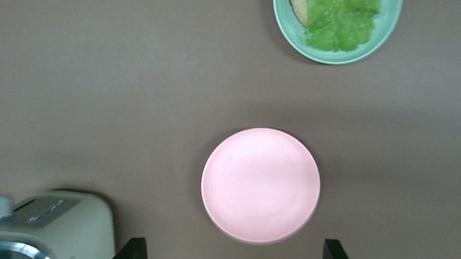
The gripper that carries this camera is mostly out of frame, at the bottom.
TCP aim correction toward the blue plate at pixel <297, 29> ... Right: 79 millimetres, up: 215 millimetres.
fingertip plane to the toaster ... 212 millimetres.
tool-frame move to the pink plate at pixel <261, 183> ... Right: 22 millimetres, down: 40 millimetres, forward: 364 millimetres.
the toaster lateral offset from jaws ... Left: 239 millimetres.
